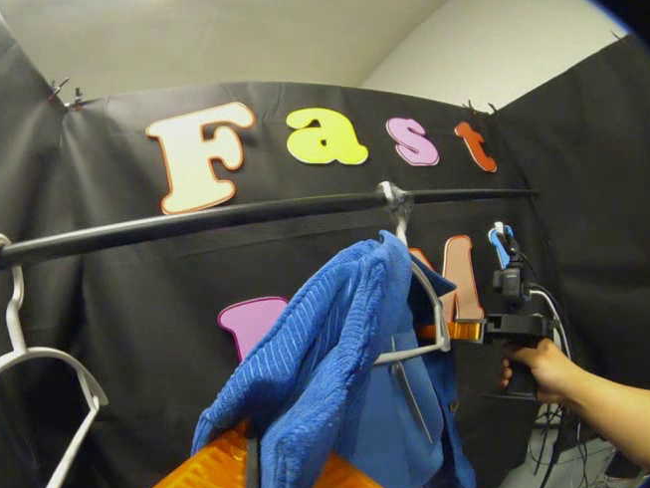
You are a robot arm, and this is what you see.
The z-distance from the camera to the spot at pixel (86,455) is 12.2 in.
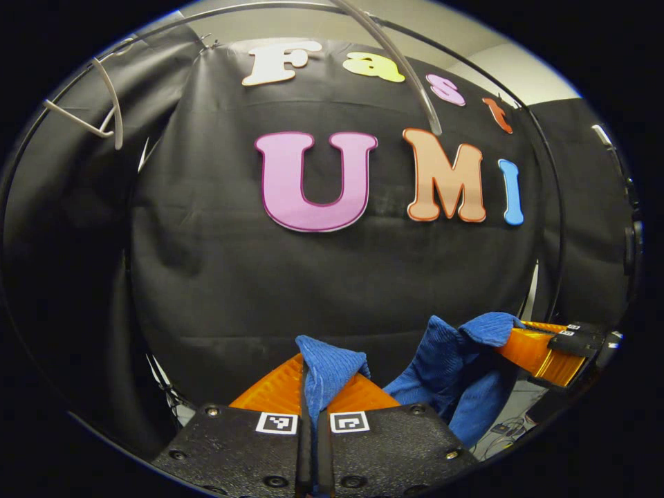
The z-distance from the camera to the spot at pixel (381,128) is 19.8 in.
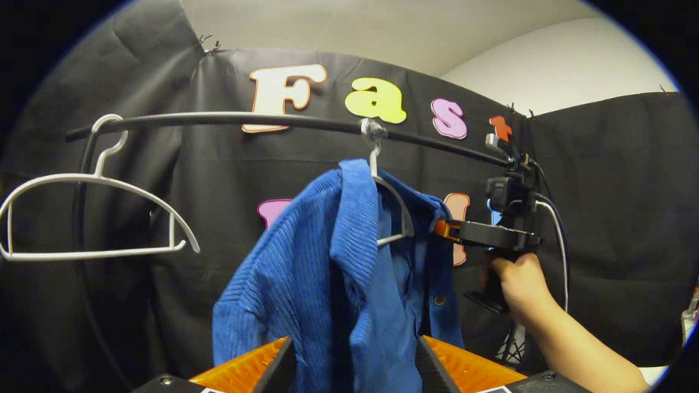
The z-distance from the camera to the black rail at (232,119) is 9.2 in.
